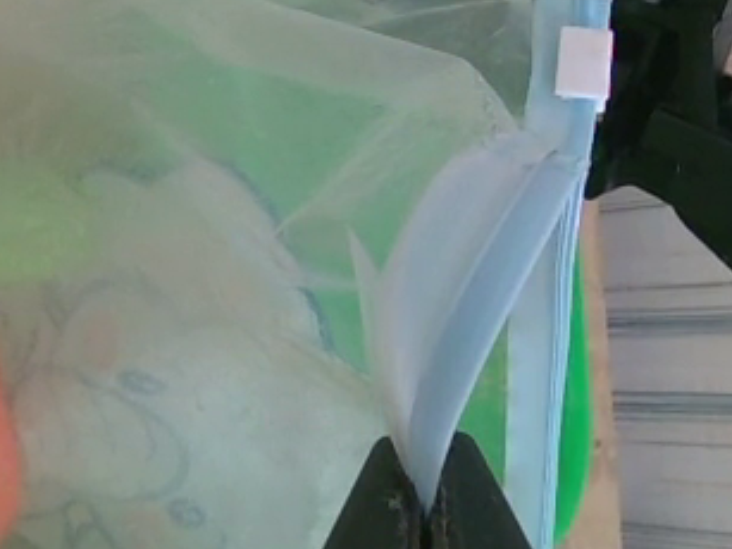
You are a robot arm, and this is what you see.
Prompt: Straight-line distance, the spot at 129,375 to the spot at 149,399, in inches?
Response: 0.5 in

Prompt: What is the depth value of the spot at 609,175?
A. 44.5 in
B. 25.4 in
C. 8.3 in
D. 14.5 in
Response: D

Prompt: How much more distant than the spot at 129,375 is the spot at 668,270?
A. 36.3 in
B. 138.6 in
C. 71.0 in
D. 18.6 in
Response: D

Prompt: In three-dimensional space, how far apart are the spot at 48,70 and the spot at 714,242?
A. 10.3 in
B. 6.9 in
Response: A

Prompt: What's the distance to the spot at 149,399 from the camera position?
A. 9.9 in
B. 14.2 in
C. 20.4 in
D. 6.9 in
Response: B

